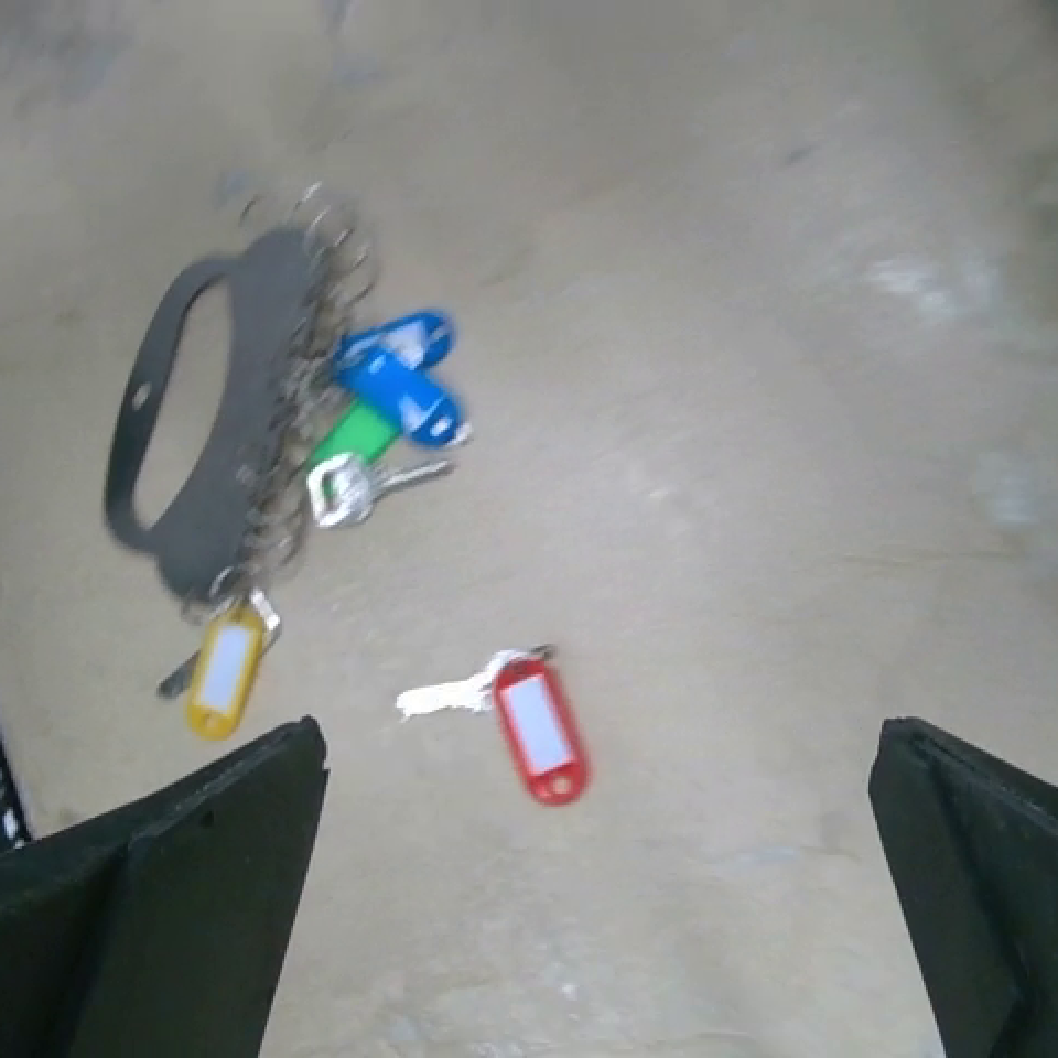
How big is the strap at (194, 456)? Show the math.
Physical size ≈ 13.5 cm
Opposite edges: (165, 582), (241, 254)
Size in the image = sqrt((241 - 165)^2 + (582 - 254)^2) = 337 px
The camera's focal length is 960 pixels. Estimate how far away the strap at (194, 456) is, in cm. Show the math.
Distance from the camera = focal length * physical size / size in the image = 960 * 13.5 / 337 = 38.5 cm
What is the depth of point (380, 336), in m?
0.357
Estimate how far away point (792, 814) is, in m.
0.289
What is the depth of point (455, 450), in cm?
34.3
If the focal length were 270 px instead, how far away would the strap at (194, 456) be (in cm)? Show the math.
Distance from the camera = focal length * physical size / size in the image = 270 * 13.5 / 337 = 10.8 cm
